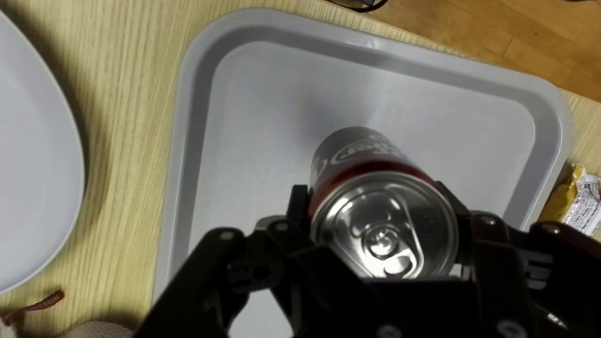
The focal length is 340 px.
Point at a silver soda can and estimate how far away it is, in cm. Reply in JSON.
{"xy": [382, 215], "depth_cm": 13.4}
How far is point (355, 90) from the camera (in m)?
0.258
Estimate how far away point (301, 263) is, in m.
0.092
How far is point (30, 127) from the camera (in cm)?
24.4
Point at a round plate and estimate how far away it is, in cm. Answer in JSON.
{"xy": [42, 174], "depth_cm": 25.5}
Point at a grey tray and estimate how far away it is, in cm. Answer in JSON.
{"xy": [288, 78], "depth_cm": 25.1}
